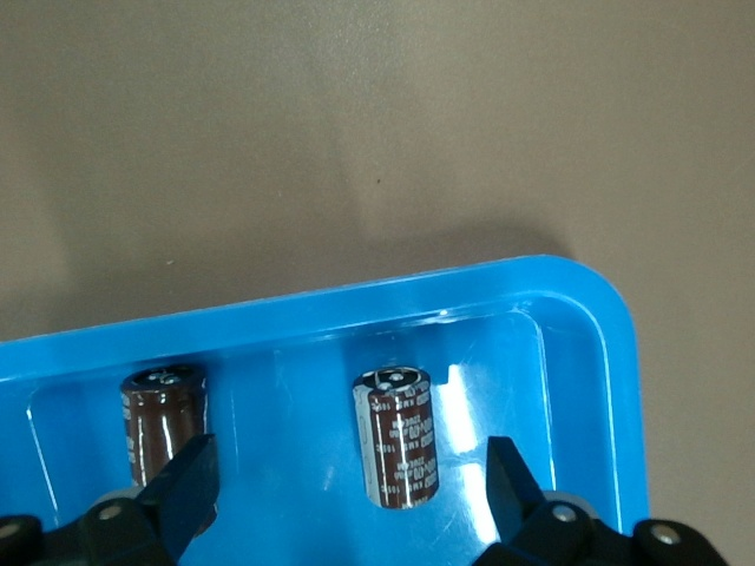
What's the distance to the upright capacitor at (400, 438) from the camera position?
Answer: 164 millimeters
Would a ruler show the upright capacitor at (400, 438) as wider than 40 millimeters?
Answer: Nope
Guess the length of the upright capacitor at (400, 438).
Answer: 53 millimeters
